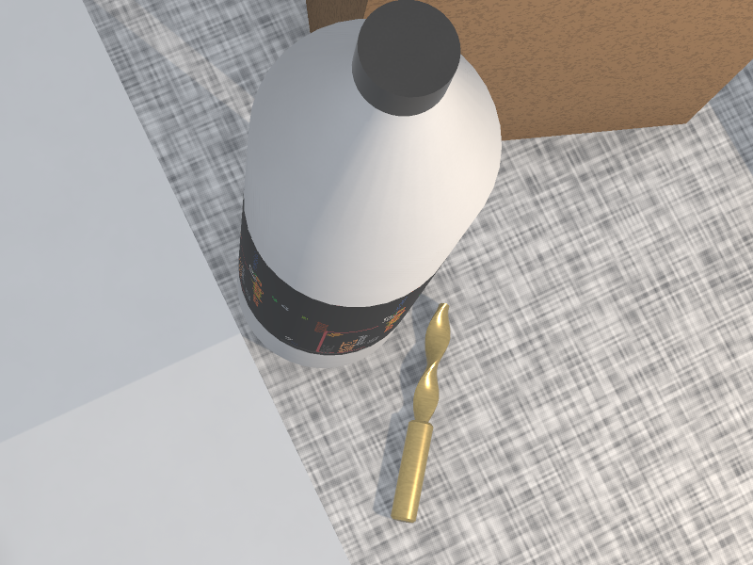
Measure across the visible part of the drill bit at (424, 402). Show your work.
Physical size ≈ 11.2 cm
Edge pixels: (402, 520), (443, 303)
Size in pixels = sqrt((443 - 402)^2 + (520 - 303)^2) = 221 px
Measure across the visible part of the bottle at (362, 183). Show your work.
Physical size ≈ 8.6 cm
Edge pixels: (246, 174), (490, 194)
Size in pixels = sqrt((490 - 246)^2 + (194 - 174)^2) = 245 px
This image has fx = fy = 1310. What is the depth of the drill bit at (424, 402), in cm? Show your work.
Depth = focal length * physical size / size in pixels = 1310 * 11.2 / 221 = 66.4 cm
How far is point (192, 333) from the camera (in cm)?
142.5
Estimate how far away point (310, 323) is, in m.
0.56
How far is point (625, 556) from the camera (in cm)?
66.5
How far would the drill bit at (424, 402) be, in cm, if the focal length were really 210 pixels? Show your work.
Depth = focal length * physical size / size in pixels = 210 * 11.2 / 221 = 10.6 cm
